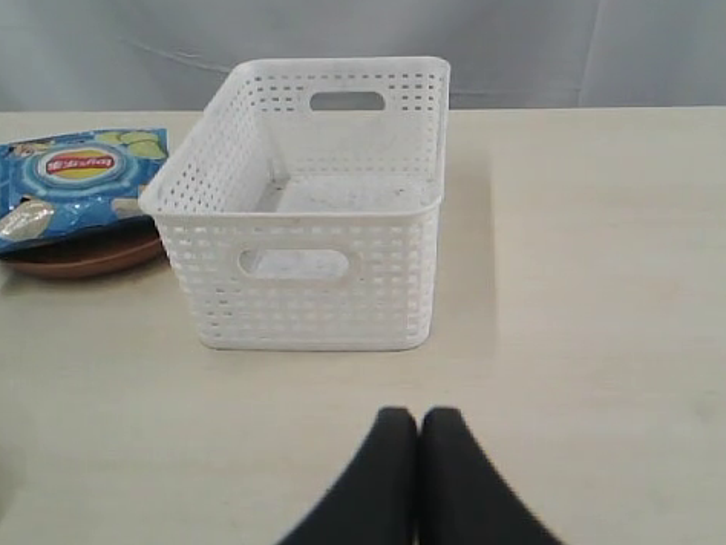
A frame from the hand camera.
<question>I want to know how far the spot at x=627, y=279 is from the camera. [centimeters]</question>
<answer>About 44.0 cm</answer>
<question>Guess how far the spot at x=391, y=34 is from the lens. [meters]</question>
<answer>About 0.946 m</answer>
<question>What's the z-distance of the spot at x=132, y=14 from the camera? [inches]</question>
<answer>About 37.3 in</answer>
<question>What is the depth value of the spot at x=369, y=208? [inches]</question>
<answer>About 20.8 in</answer>
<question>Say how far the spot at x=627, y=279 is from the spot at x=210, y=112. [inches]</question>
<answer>About 10.6 in</answer>
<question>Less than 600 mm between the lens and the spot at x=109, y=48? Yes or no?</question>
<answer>No</answer>
